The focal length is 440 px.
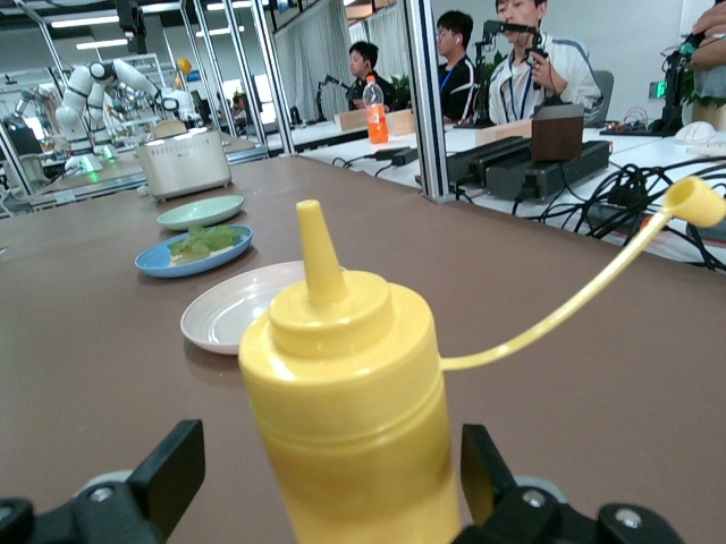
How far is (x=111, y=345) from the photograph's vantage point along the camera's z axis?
1.678 ft

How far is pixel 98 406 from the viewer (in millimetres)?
402

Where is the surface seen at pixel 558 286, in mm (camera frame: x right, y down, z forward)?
(205, 13, 466)

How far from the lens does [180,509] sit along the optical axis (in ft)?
0.43

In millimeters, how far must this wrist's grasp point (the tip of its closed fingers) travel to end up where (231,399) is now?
244

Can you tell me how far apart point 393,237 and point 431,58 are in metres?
0.34

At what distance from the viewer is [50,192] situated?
2.11 meters

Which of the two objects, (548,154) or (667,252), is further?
(548,154)

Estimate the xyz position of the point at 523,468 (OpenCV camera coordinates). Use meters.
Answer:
(0.096, 0.119, 0.267)

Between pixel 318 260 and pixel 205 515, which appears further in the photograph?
pixel 205 515

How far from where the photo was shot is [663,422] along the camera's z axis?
0.28m

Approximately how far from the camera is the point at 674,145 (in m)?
0.96

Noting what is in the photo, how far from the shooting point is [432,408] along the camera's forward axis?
0.404 ft

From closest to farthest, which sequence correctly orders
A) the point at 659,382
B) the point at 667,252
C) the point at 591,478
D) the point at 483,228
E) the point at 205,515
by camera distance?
the point at 591,478, the point at 205,515, the point at 659,382, the point at 667,252, the point at 483,228

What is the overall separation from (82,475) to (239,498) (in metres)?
0.14

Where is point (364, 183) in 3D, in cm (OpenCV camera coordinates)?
(-0.3, -22.6, 109.4)

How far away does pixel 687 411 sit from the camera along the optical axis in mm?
285

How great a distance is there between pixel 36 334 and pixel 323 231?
0.63 meters

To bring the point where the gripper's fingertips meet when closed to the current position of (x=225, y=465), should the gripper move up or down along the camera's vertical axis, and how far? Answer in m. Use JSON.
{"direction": "down", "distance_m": 0.076}

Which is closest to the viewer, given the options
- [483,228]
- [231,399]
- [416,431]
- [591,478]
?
[416,431]

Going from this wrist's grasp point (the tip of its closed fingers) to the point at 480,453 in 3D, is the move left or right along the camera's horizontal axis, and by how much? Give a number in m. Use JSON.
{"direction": "right", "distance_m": 0.044}

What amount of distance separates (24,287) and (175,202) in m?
0.58

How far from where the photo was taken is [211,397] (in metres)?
0.39

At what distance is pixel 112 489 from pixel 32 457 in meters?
0.33

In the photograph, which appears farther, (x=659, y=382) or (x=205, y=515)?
(x=659, y=382)

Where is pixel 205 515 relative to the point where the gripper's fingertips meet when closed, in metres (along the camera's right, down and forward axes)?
(-0.090, 0.092, 0.110)

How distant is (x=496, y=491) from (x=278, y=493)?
0.21 metres
